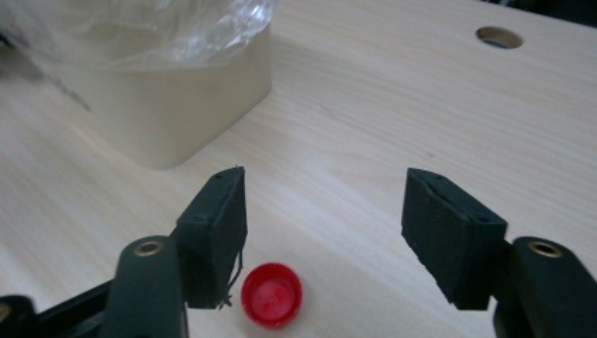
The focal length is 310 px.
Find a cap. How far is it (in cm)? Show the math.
Position in the image: (272, 295)
Opposite edges: (249, 317), (294, 272)
Size in pixels = √((294 − 249)² + (317 − 272)²) = 64 px
Physical size ≈ 3.2 cm
Depth = focal length × physical size ÷ size in pixels = 310 × 3.2 ÷ 64 = 15.5 cm
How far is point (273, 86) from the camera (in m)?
0.288
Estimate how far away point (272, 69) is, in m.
0.305
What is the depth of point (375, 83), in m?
0.291
